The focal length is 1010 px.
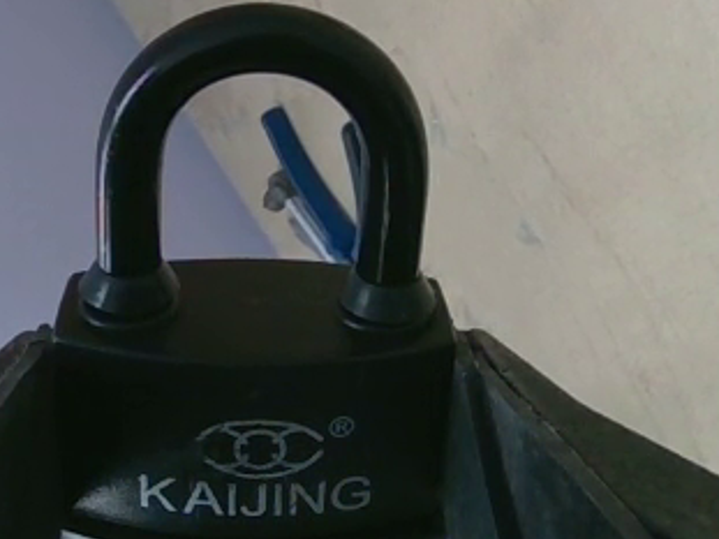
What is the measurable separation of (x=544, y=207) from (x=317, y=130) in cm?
20.5

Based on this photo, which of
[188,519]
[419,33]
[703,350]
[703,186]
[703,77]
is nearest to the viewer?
[188,519]

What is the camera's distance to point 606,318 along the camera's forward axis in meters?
0.486

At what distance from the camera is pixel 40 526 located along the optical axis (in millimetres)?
122

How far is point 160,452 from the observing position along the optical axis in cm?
13.2

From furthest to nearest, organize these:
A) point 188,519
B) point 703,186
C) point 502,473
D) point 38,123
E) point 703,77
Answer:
point 38,123 → point 703,186 → point 703,77 → point 188,519 → point 502,473

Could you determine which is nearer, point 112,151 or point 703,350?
point 112,151

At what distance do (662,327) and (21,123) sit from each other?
578 millimetres

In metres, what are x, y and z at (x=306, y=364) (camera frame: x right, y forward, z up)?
(-0.007, 0.129, -0.012)

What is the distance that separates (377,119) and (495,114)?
35.6 cm

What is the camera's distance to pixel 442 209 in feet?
1.827

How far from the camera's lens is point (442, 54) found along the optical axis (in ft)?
1.564

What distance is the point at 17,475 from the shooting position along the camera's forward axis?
0.364ft

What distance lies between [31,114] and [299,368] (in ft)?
2.510

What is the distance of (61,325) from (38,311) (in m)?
0.693

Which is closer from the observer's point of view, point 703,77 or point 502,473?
point 502,473

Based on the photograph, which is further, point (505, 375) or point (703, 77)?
point (703, 77)

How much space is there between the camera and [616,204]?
1.420ft

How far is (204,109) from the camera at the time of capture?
0.790m

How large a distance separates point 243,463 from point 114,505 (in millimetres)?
19

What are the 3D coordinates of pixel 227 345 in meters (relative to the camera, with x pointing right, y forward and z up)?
(-0.017, 0.131, -0.010)

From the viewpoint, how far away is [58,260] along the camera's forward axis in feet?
2.632

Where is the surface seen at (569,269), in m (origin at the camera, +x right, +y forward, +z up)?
(0.098, 0.487, 0.001)
